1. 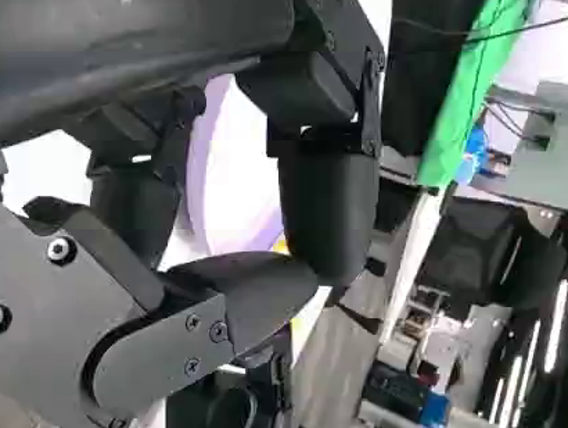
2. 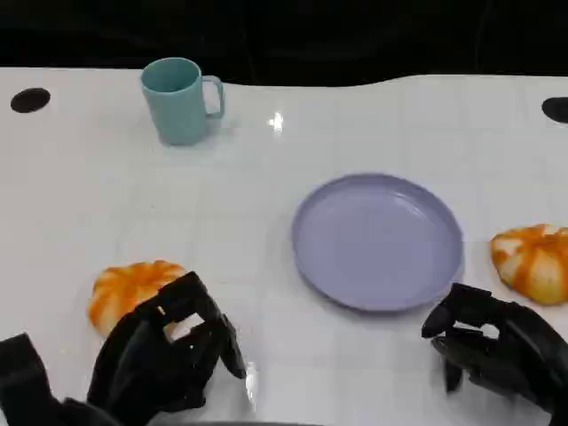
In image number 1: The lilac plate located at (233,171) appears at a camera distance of 0.40 m.
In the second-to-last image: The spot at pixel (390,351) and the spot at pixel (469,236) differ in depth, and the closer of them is the spot at pixel (469,236).
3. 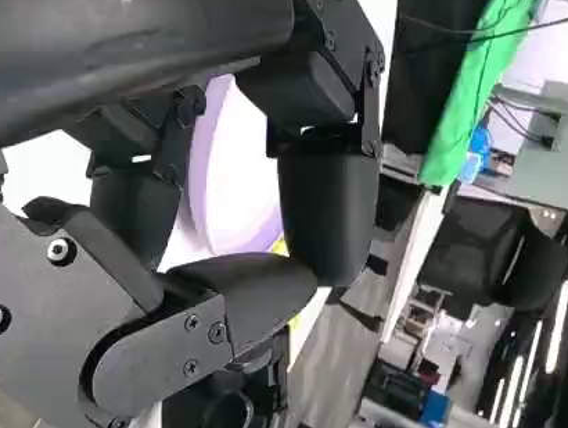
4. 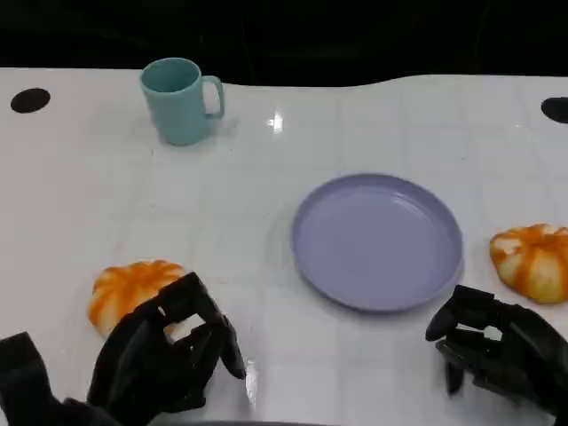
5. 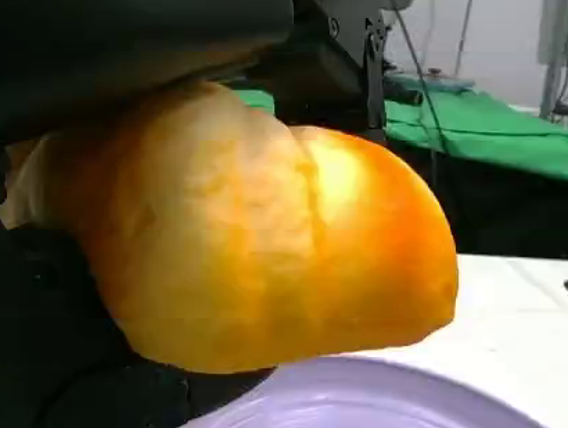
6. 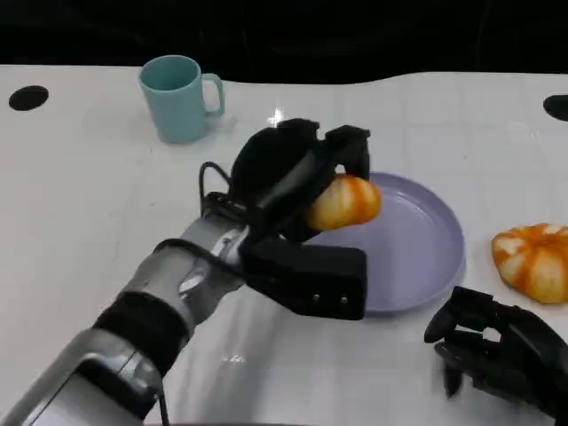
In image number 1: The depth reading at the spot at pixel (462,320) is 5.72 m.
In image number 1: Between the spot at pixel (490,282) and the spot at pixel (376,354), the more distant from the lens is the spot at pixel (376,354).
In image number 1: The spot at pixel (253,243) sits 0.45 m from the camera.
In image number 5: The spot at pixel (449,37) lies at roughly 2.05 m from the camera.
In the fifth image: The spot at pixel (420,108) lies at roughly 0.95 m from the camera.
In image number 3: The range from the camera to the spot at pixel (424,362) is 5.84 m.
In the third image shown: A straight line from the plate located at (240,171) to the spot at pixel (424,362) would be 5.87 m long.
